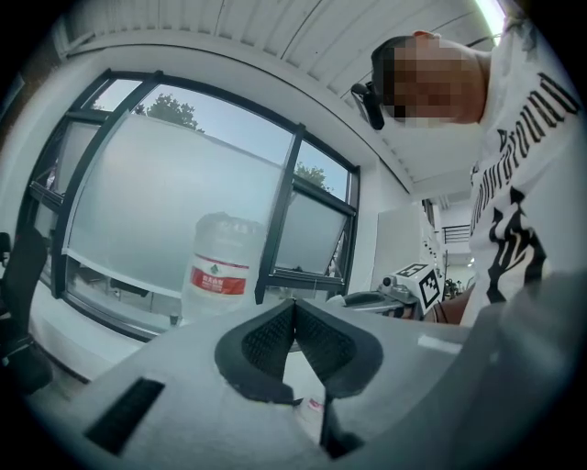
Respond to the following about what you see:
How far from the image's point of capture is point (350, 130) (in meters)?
1.280

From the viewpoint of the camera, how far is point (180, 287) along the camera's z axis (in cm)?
76.6

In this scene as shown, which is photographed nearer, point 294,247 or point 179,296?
point 179,296

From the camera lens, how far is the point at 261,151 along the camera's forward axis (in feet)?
3.726

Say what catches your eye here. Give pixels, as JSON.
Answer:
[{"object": "frosted window", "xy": [164, 202]}]

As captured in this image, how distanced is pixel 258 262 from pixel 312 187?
95.8 centimetres

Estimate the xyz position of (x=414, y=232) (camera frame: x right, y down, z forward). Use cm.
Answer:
(101.7, 0.9, 94.5)

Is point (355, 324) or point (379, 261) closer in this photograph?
point (355, 324)

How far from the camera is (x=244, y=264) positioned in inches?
17.36

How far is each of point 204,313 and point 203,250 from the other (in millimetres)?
208

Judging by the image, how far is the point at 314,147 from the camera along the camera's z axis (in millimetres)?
1486

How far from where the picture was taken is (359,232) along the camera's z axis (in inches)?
57.79

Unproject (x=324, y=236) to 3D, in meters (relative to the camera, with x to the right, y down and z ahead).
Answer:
(0.340, 0.052, 1.479)

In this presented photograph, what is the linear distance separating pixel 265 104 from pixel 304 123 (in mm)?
464

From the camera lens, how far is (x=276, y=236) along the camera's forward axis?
1039 millimetres

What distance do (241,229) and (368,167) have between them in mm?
1835

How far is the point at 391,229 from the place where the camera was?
3.758 ft

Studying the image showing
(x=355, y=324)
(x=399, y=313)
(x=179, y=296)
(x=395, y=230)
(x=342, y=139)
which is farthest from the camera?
(x=342, y=139)
